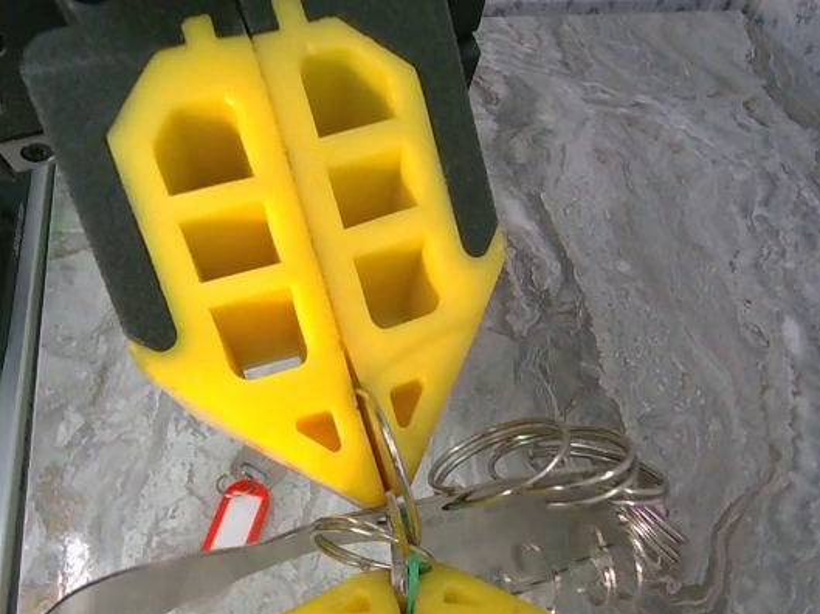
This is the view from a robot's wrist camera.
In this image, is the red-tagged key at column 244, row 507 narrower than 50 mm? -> yes
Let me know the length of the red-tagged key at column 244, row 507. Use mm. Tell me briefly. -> Looks like 32 mm.
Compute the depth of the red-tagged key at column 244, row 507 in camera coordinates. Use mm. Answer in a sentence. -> It's 281 mm away.
